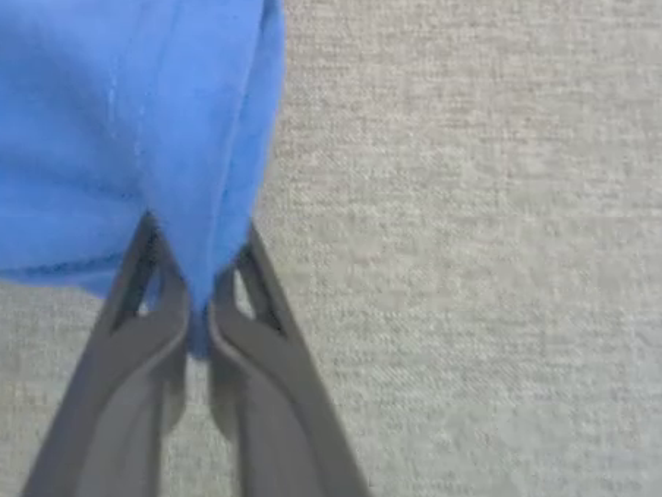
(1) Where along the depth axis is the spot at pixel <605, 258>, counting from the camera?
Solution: Approximately 170 mm.
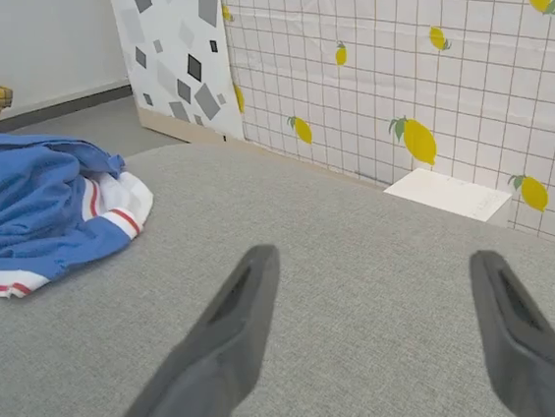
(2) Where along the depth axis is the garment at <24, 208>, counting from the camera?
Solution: Approximately 432 mm.
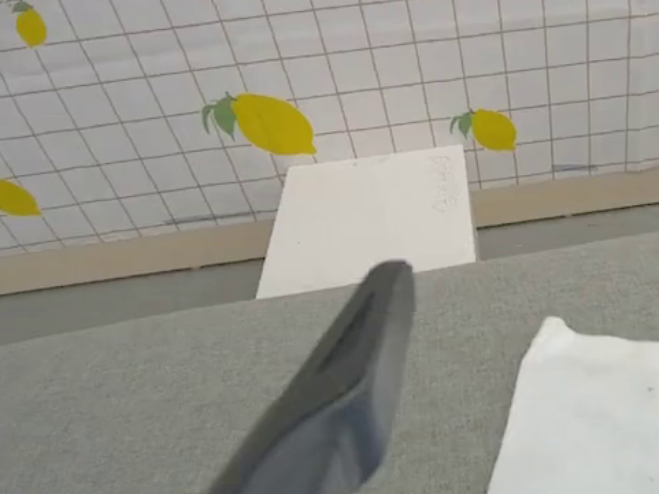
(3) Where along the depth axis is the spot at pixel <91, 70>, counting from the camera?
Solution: Approximately 809 mm.
